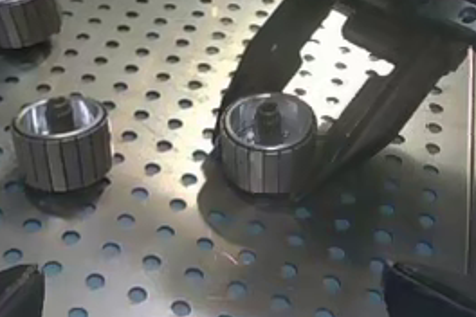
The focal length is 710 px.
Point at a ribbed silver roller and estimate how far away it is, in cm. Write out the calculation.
Pixel: (265, 130)
Endpoints: (268, 94), (268, 193)
Apparent size = 193 - 94 = 99 px
True size: about 3.8 cm
Depth = focal length * true size / apparent size = 710 * 3.8 / 99 = 27.3 cm
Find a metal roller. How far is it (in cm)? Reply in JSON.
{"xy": [20, 13], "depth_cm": 30.1}
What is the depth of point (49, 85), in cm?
30.3
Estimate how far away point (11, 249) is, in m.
0.239
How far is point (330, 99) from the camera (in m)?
0.310
